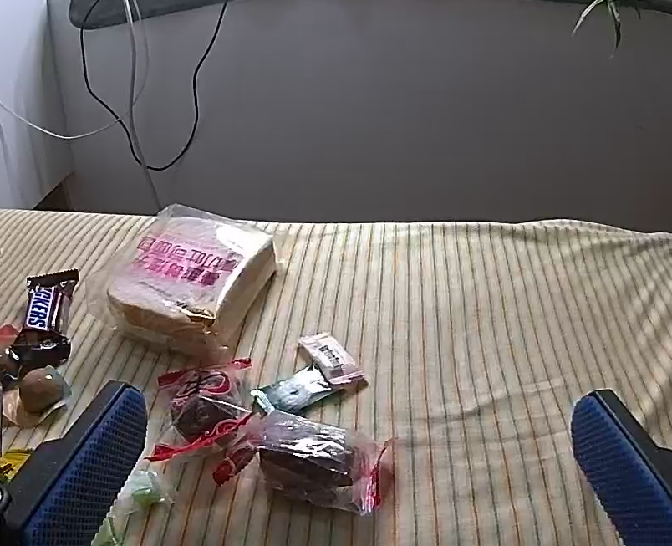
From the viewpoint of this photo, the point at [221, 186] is 0.778 m away.
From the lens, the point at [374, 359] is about 0.300 m away.
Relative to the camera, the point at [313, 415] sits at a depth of 0.268 m.
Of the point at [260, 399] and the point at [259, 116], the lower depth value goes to the point at [260, 399].
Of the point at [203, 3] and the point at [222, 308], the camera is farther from the point at [203, 3].
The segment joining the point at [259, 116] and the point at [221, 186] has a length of 0.134 m.
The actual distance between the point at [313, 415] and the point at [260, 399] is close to 0.030 m.
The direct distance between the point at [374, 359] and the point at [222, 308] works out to 0.093 m.
